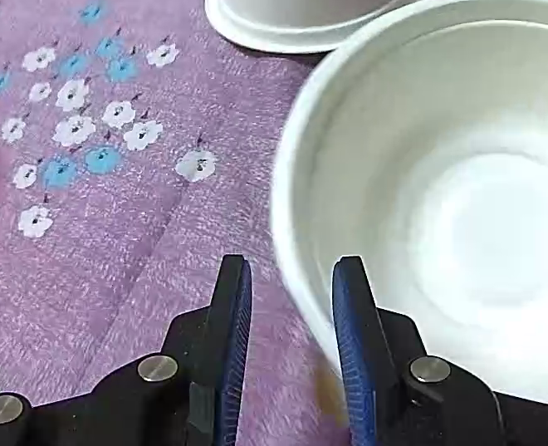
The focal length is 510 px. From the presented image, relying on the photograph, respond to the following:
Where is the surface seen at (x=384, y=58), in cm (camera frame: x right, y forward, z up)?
(3.8, 16.6, 5.6)

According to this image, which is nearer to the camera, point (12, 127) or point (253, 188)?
point (253, 188)

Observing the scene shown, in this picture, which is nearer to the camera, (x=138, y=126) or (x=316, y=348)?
(x=316, y=348)

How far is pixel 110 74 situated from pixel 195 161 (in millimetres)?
94

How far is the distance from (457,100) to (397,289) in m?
0.07

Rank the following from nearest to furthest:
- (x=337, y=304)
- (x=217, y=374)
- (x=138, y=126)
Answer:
(x=217, y=374) → (x=337, y=304) → (x=138, y=126)

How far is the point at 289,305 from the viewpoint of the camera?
0.19 meters

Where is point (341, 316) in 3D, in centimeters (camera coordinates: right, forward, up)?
(1.4, 10.4, -1.9)

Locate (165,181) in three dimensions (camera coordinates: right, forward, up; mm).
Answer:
(-49, 229, 18)

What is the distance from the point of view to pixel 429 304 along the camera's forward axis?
16.6cm

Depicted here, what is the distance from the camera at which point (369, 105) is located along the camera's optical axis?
0.548 ft

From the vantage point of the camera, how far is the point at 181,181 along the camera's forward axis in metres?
0.23

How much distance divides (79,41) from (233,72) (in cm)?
12.2

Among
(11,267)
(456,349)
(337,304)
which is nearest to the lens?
(337,304)

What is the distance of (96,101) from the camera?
268mm

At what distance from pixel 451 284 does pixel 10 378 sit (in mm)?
184

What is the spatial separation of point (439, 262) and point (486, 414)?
106 mm

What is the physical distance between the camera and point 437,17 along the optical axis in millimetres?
164

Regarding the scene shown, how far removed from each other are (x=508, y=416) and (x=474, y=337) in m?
0.09

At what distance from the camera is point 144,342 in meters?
0.20

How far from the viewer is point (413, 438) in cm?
7.3

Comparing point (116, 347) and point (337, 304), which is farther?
point (116, 347)

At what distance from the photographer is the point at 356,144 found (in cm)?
16.7
